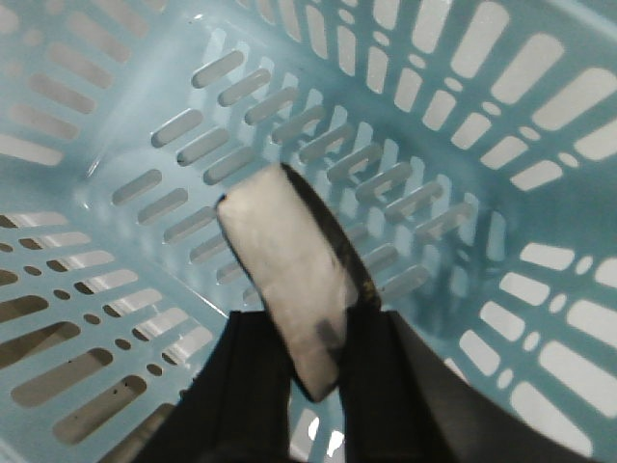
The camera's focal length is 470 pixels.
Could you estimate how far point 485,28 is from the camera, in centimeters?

about 16.2 centimeters

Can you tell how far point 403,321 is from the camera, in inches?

about 4.3 inches

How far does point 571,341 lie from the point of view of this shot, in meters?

about 0.173 meters

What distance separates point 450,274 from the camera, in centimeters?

about 28.4 centimeters

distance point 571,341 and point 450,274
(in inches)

about 4.4 inches

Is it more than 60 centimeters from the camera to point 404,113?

no

